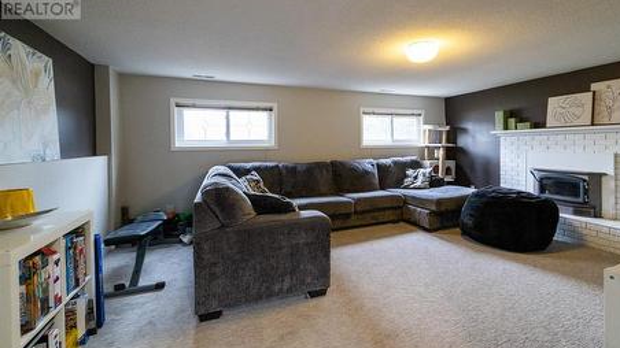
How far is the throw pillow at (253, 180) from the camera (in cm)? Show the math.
Opposite edges: (252, 171), (267, 193)
Actual span ≈ 34.4 cm
Apparent span = sqrt((267 - 252)^2 + (193 - 171)^2) = 27 px
Focal length ≈ 280 px
Distance = focal length * actual span / apparent span = 280 * 34.4 / 27 = 356.7 cm
